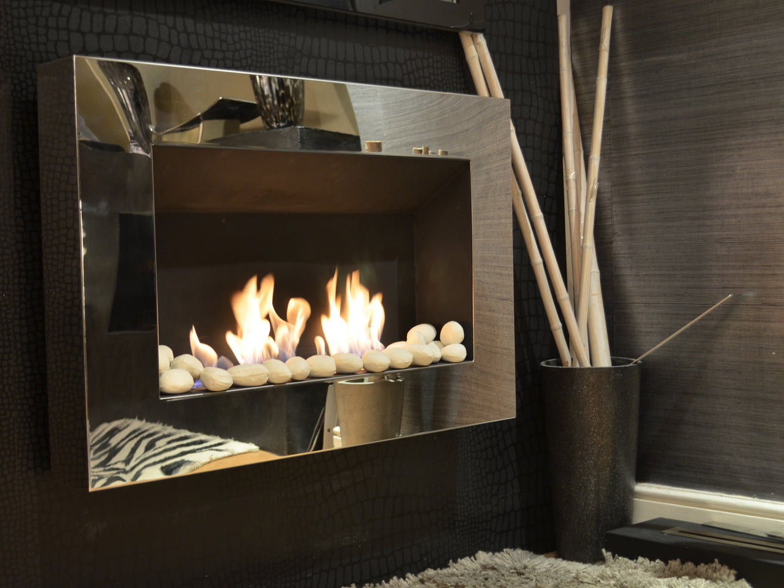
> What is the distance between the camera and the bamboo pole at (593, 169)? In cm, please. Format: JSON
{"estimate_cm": 284}
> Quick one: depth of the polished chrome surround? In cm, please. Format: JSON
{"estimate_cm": 237}
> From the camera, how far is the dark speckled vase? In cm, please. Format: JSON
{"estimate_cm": 269}
